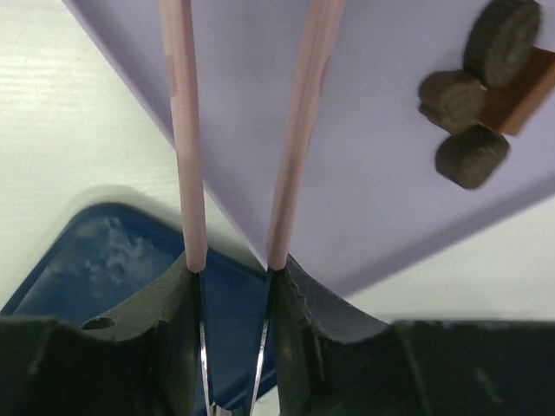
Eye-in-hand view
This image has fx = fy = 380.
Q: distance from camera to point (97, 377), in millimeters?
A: 40mm
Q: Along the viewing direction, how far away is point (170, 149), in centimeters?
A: 16.2cm
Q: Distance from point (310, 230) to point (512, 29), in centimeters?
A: 12.2cm
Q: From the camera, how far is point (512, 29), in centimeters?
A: 15.4cm
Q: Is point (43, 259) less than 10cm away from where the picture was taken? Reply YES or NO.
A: NO
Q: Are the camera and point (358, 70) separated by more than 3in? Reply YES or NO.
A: YES
